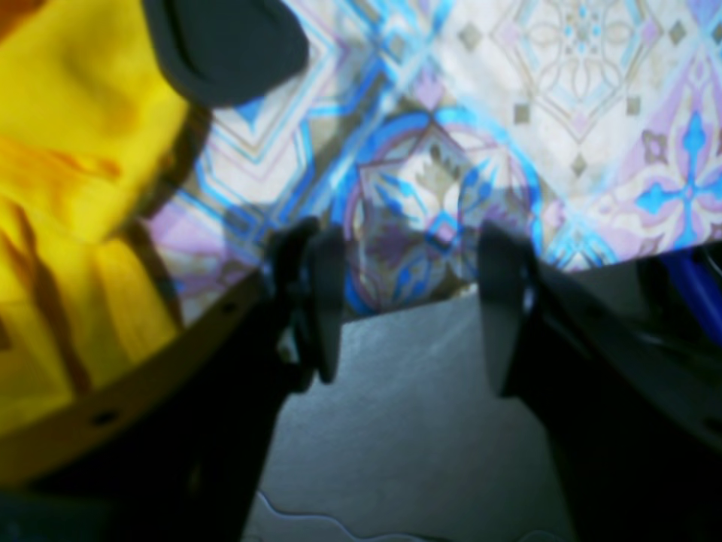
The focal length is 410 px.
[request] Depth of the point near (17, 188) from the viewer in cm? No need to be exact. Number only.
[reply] 12
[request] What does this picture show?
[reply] A close view past two dark gripper fingers shows a colourful patterned surface with bright yellow fabric and a dark rounded object on it, above a grey area.
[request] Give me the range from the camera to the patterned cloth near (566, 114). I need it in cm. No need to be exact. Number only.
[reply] 15
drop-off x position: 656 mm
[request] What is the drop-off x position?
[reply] The drop-off x position is 656 mm.
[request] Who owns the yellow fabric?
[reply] The photo can't tell me who owns it.
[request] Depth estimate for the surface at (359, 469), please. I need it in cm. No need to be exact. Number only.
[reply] 103
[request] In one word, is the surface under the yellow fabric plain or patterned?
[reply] Patterned
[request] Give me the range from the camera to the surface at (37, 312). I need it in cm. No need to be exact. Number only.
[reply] 13
